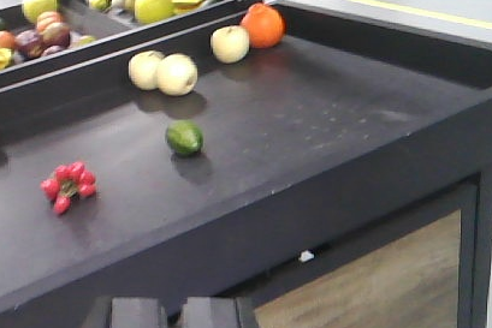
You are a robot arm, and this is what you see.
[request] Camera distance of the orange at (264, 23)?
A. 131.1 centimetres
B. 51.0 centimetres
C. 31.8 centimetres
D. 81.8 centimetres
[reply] A. 131.1 centimetres
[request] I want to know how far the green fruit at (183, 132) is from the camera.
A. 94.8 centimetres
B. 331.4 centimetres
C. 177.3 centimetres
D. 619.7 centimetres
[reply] A. 94.8 centimetres
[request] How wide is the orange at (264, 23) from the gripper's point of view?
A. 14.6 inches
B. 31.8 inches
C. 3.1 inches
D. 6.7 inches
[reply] C. 3.1 inches
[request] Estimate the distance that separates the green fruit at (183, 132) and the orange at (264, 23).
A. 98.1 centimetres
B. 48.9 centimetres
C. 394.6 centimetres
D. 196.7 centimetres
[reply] B. 48.9 centimetres
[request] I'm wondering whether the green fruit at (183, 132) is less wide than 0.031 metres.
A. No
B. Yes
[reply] A. No
